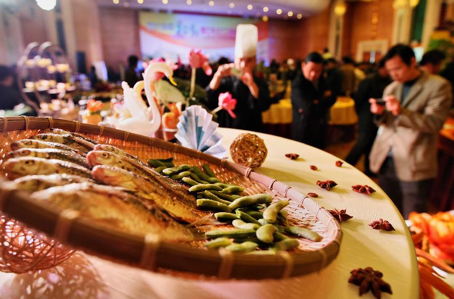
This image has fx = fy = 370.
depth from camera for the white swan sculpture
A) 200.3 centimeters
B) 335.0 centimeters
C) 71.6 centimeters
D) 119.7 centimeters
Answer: D
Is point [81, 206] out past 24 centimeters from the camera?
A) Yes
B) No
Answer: A
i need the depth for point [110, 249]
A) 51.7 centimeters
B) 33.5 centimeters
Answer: A
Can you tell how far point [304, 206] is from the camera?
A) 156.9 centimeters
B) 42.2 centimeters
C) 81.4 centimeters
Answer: C
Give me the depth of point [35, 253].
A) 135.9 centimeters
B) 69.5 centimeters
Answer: B
